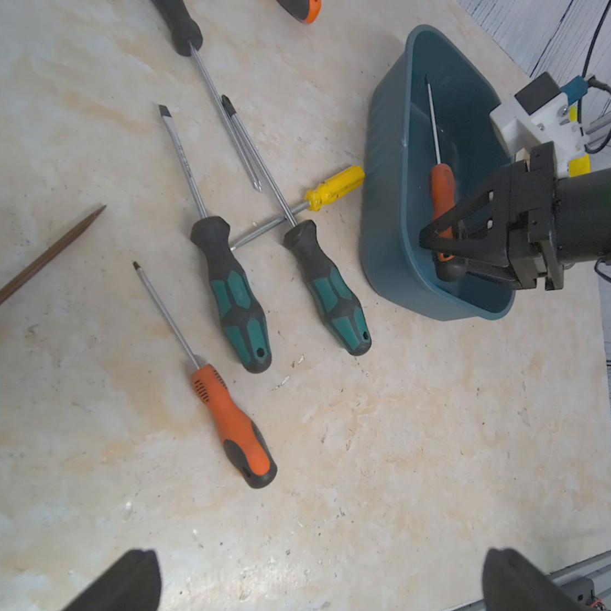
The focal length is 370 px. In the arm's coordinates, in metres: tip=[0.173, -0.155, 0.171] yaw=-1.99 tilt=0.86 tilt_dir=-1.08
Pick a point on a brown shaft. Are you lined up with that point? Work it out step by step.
Brown shaft: at (79, 228)
Where the gripper would land if lowered vertically: (155, 478)
Error right in the picture ≈ -0.052 m
Error up in the picture ≈ 0.133 m
Picture right, in the arm's axes = (cos(yaw), sin(yaw)) = (cos(-1.99), sin(-1.99)) = (-0.407, -0.913)
Picture up, in the arm's axes = (-sin(yaw), cos(yaw)) = (0.913, -0.407)
Move = error right · picture right + error up · picture up = -0.052 · (-0.407, -0.913) + 0.133 · (0.913, -0.407) = (0.143, -0.007) m
Target = tip + move = (0.173, -0.155) + (0.143, -0.007) = (0.316, -0.162) m
Length of the move = √(0.143² + (-0.007)²) = 0.143 m
Lined up (within 0.02 m)? 0.143 ≥ 0.02, so no
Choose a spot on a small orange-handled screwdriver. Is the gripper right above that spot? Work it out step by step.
Small orange-handled screwdriver: at (248, 455)
Where the gripper would land if lowered vertically: (155, 478)
Error right in the picture ≈ 0.050 m
Error up in the picture ≈ 0.011 m
Picture right, in the arm's axes = (cos(yaw), sin(yaw)) = (cos(-1.99), sin(-1.99)) = (-0.407, -0.913)
Picture up, in the arm's axes = (-sin(yaw), cos(yaw)) = (0.913, -0.407)
Move = error right · picture right + error up · picture up = 0.050 · (-0.407, -0.913) + 0.011 · (0.913, -0.407) = (-0.010, -0.050) m
Target = tip + move = (0.173, -0.155) + (-0.010, -0.050) = (0.163, -0.205) m
Length of the move = √((-0.010)² + (-0.050)²) = 0.051 m
Lined up (within 0.02 m)? 0.051 ≥ 0.02, so no
